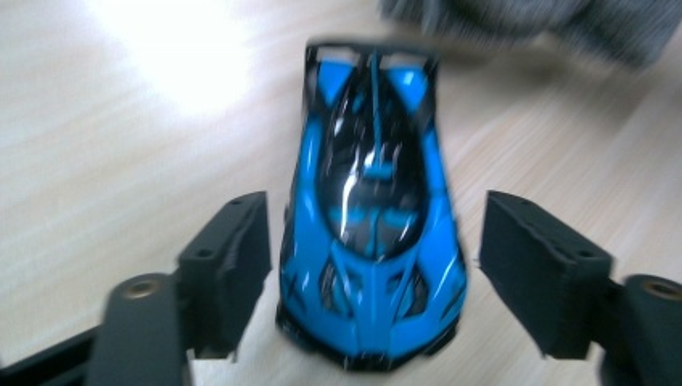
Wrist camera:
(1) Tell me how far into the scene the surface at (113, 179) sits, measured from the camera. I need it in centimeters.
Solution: approx. 15.8 centimeters
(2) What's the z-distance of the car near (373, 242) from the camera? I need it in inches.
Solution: approx. 5.0 inches
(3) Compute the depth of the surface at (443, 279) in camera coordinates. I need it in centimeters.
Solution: approx. 12.3 centimeters
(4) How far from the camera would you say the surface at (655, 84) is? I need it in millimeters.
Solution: approx. 247 millimeters
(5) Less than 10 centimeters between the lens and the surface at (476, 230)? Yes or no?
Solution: no
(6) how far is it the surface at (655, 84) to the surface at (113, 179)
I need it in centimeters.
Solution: approx. 34.7 centimeters
